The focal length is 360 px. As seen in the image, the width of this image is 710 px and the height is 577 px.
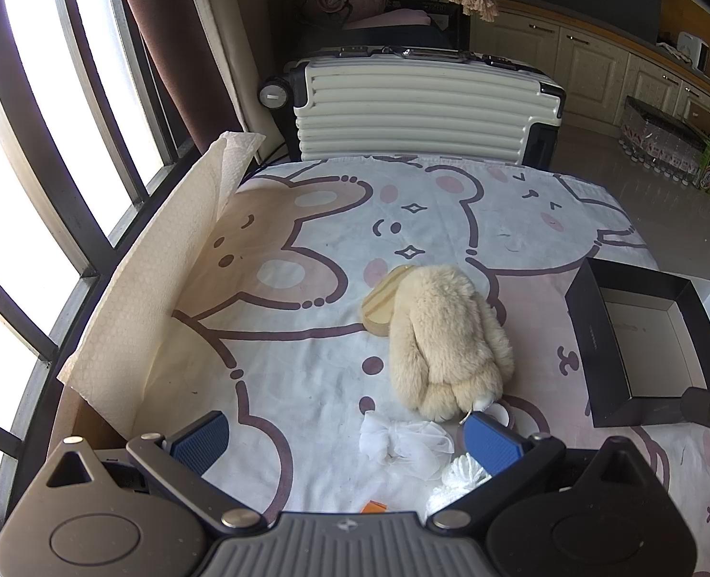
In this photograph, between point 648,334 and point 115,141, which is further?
point 115,141

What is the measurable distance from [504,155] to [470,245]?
0.898ft

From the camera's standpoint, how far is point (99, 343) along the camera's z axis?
25.1 centimetres

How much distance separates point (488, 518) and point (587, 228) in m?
0.585

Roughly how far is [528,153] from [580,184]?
11.8 centimetres

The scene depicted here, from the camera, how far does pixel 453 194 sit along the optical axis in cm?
55.2

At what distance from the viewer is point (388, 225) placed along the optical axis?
1.643 ft

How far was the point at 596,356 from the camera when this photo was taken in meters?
0.307

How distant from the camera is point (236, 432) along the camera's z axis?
31.6cm

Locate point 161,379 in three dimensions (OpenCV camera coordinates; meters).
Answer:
(-0.228, 0.102, 0.366)

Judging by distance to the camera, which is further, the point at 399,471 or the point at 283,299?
the point at 283,299

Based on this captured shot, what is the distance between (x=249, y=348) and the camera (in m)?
0.382

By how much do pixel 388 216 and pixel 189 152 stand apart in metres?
0.428

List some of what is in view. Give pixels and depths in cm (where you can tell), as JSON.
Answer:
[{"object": "barred window", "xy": [35, 124]}, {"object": "white ribbed suitcase", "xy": [419, 106], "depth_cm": 55.7}, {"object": "cream plush rabbit", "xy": [447, 335], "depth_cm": 29.2}, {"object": "paper towel sheet", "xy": [155, 279], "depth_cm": 33.3}, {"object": "empty black box", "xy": [644, 345], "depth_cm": 34.3}, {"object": "flat wooden disc", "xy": [383, 302], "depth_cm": 37.9}]

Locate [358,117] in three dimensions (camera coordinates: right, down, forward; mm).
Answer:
(7, -304, 582)

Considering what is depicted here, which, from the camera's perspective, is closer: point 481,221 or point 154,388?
point 154,388

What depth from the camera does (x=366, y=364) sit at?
357 millimetres

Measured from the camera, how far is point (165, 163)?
0.602 metres
